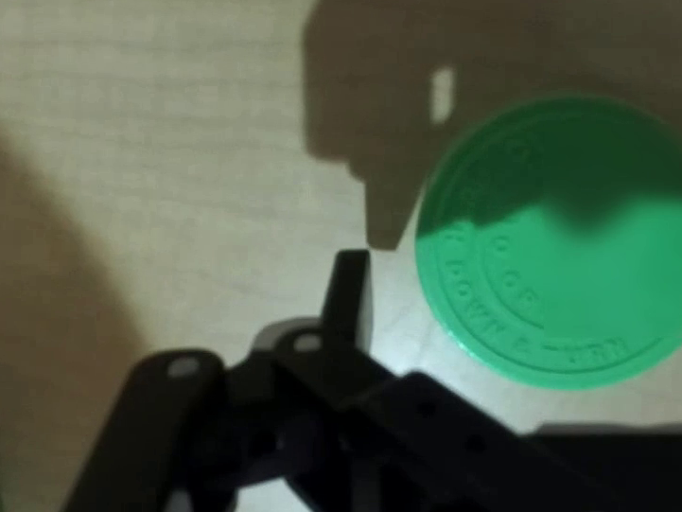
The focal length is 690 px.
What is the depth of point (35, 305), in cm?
18.9
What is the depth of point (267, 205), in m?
0.178
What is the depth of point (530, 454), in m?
0.082
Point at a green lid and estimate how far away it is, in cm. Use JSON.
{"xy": [574, 222], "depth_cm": 15.7}
